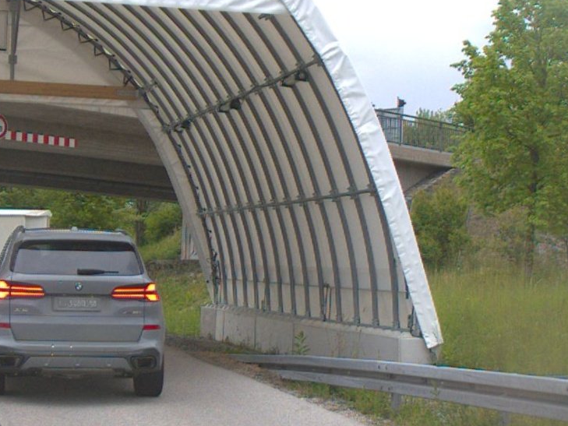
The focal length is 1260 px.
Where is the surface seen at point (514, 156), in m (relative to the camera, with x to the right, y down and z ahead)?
(4.89, -1.14, 27.52)

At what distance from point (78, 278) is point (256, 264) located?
10677 millimetres

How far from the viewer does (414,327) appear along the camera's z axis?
16.7 meters

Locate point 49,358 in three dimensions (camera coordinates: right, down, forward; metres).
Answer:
(-2.32, 1.38, 12.31)

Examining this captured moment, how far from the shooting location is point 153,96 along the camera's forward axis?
24973 mm

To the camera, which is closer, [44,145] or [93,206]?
[44,145]

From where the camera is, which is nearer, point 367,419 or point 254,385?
point 367,419

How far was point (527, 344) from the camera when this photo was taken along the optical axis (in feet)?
48.5

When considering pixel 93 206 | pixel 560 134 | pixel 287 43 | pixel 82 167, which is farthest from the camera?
pixel 93 206

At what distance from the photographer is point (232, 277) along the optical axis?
976 inches

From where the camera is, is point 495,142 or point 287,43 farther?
point 495,142

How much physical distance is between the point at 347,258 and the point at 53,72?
8.93 metres

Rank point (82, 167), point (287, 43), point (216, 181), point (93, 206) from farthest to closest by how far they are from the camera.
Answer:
point (93, 206), point (82, 167), point (216, 181), point (287, 43)

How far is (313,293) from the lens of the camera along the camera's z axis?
67.3ft

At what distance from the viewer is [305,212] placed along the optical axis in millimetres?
19849

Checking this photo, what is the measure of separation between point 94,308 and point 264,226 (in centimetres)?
987

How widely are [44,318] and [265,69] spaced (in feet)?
24.0

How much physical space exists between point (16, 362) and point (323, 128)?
274 inches

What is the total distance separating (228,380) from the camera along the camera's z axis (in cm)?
1571

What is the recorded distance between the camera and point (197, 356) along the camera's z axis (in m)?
20.3

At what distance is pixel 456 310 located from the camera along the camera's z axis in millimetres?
17332

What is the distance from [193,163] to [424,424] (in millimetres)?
14038

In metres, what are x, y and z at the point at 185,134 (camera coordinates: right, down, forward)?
(-1.93, -1.47, 24.61)
